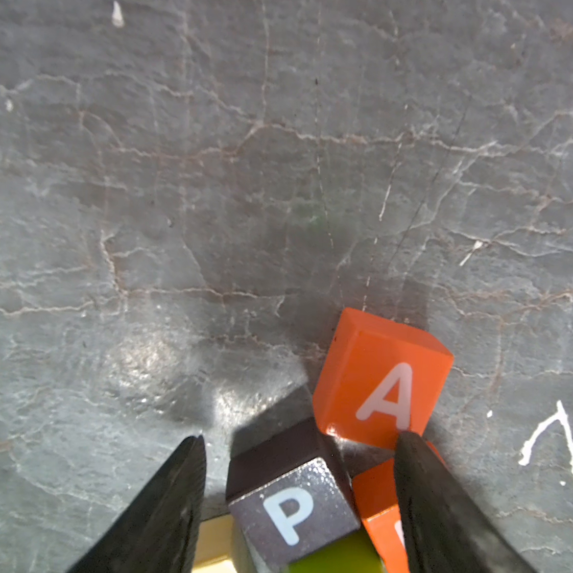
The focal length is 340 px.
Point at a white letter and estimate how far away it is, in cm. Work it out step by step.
Location: (285, 522)
Edges: (275, 525), (313, 501)
Size in the image = sqrt((313 - 275)^2 + (525 - 501)^2) = 45 px
Actual size ≈ 1.3 cm
Distance from the camera = focal length * actual size / size in the image = 340 * 1.3 / 45 = 9.8 cm
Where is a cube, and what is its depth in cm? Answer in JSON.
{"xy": [346, 563], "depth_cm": 10.7}
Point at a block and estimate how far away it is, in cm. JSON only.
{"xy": [288, 486], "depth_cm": 9.6}
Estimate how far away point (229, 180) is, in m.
0.090
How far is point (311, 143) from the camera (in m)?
0.090
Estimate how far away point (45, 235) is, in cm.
8.8
